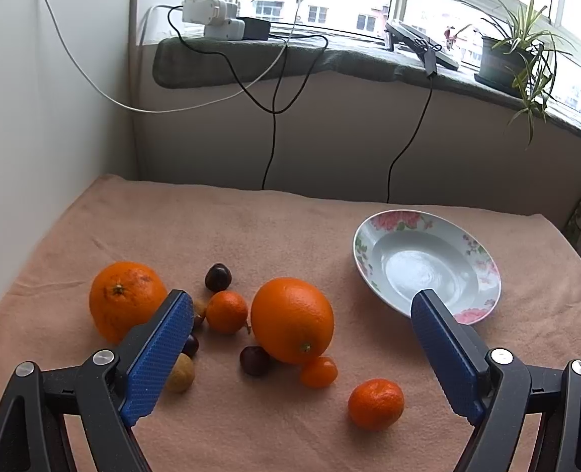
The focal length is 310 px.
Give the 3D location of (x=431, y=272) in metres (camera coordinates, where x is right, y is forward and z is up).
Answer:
(0.165, 0.336, -0.045)

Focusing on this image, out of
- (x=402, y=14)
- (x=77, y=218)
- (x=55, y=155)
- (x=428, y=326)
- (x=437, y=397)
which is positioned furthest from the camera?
(x=402, y=14)

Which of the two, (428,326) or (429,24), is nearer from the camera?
(428,326)

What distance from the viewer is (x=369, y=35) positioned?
1079 mm

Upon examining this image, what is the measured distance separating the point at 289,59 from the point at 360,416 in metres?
0.489

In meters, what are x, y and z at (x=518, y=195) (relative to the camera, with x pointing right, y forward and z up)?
(0.568, 0.616, 0.089)

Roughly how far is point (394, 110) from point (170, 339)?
1.723 feet

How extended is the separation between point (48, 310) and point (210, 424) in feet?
0.643

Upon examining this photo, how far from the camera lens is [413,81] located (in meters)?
0.462

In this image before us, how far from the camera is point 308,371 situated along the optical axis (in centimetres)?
22.2

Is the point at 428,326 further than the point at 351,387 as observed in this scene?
No

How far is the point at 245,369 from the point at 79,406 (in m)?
0.186

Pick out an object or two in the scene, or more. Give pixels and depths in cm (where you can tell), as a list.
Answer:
- tiny orange fruit (319, 371): 22.1 cm
- empty floral plate (469, 256): 33.8 cm
- tan fruit (180, 372)
- white panel (7, 100)

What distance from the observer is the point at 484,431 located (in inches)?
1.81

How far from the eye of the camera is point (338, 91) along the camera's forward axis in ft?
1.555

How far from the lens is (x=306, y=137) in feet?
1.715

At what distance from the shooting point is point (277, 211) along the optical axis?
402 mm

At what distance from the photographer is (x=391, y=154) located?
0.546m
